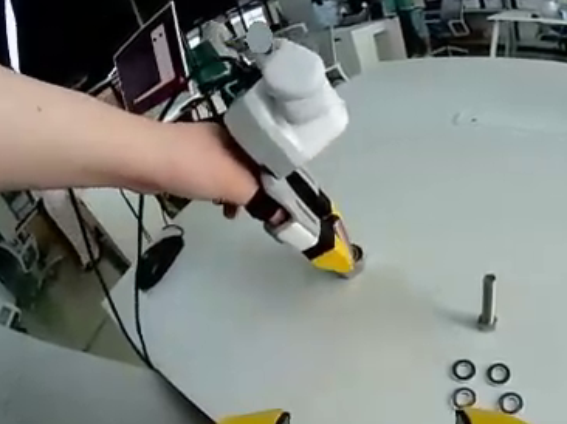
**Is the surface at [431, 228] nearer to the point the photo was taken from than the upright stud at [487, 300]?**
Nope

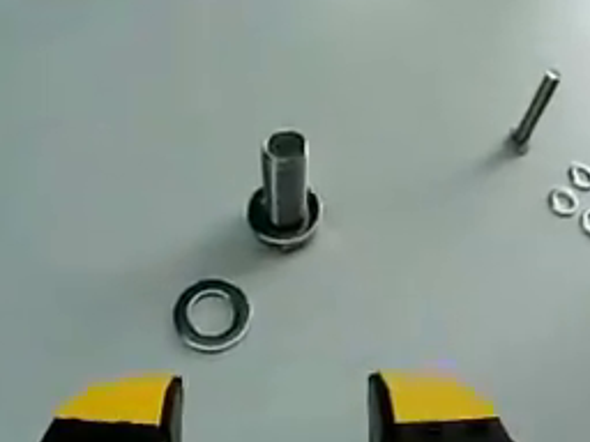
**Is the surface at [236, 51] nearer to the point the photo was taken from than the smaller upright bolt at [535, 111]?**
Nope

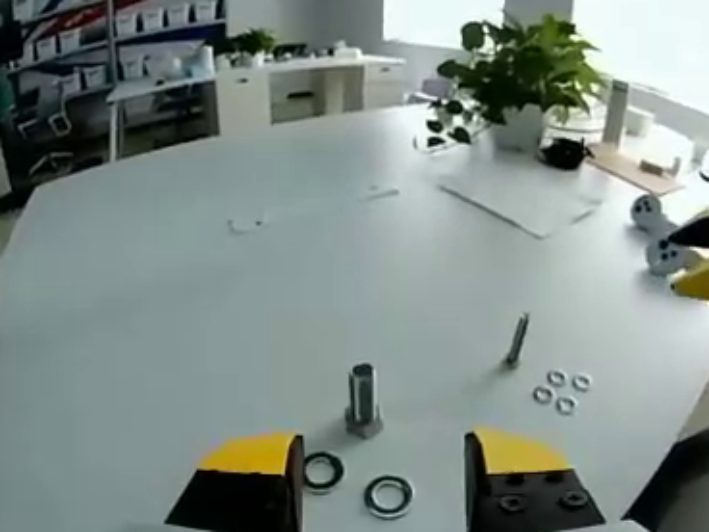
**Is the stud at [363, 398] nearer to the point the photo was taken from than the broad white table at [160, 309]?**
Yep

